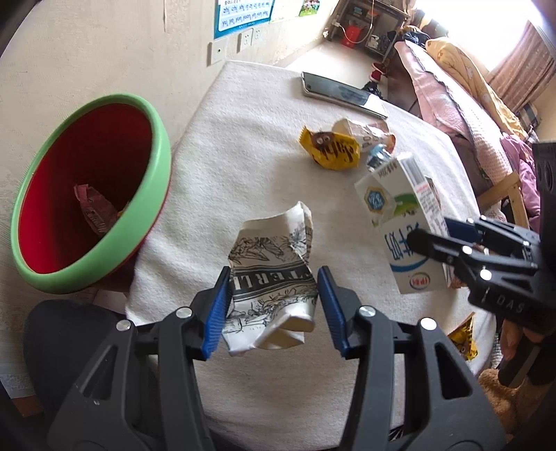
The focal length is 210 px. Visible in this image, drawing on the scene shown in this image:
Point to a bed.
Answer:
(452, 80)

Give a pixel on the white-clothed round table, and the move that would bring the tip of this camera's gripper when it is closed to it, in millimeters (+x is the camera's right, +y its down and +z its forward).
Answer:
(243, 139), offset (-37, -125, 101)

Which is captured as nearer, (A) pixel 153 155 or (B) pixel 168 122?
(A) pixel 153 155

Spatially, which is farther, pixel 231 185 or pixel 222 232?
pixel 231 185

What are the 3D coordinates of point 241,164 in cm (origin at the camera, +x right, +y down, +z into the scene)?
(-3.7, -5.6, 21.7)

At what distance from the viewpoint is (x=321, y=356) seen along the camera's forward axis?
15.6 cm

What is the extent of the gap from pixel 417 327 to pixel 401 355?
16.2 cm

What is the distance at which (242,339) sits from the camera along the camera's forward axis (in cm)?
9.1

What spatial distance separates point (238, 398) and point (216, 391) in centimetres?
1.9

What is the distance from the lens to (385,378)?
42mm

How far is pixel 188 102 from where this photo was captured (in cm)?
57.0

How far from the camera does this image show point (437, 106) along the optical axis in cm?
49.7

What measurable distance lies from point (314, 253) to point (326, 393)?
0.449 feet

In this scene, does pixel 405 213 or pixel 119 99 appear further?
pixel 119 99

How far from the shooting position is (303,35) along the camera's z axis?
1.075 meters

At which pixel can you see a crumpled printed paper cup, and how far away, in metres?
(271, 278), 0.106 metres

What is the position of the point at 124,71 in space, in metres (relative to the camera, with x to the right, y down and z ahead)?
(-0.319, -0.307, 0.280)

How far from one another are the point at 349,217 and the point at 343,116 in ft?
0.578

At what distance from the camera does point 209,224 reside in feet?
0.607

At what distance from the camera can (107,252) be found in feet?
0.416
